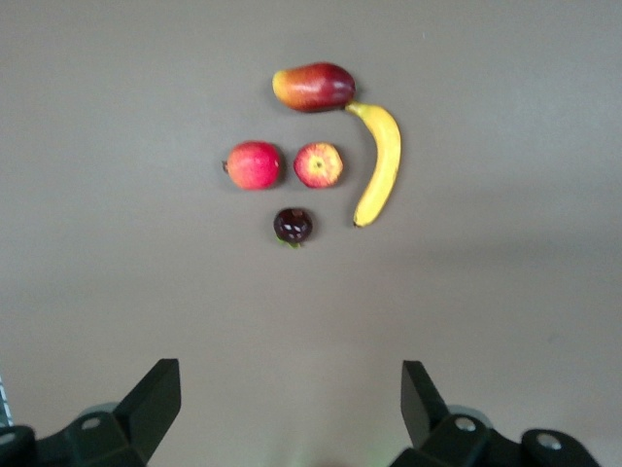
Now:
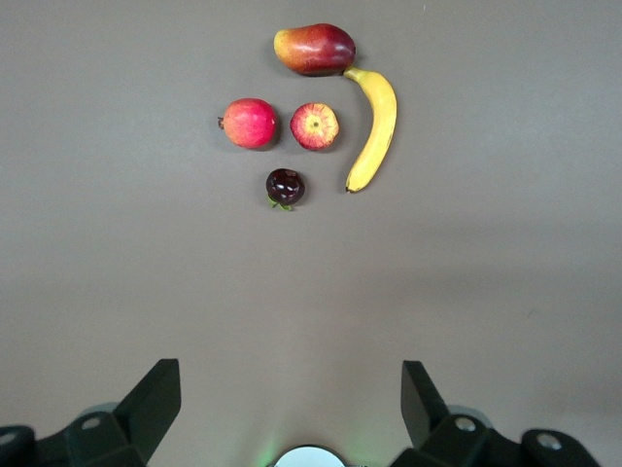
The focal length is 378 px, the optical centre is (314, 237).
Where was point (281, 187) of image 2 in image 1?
[288, 227]
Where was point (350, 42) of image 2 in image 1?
[349, 79]
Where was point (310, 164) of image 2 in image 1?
[317, 201]
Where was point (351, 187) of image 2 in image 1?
[358, 222]
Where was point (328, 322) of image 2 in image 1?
[343, 353]
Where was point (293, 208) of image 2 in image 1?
[302, 245]
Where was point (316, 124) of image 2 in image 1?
[319, 164]
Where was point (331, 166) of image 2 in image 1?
[338, 201]
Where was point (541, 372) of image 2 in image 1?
[565, 396]
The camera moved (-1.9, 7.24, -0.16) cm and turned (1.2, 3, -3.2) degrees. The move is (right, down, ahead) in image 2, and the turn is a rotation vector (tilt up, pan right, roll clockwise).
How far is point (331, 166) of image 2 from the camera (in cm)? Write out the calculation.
Same point in image 1: (338, 201)
Lens distortion: small
Without the rotation = (338, 201) rotated by (-1.2, -3, 3.2) degrees = (320, 210)
Parallax in y = 210 − 166 = 44 px
Pixels from centre = 210 − 237 = -27 px
Depth = (focal length × move down − pixels from centre × move ahead) ÷ parallax = (378 × 7.24 − (-27) × (-0.16)) ÷ 44 = (2736.72 − 4.32) ÷ 44 = 2732.4 ÷ 44 = 62.1 cm
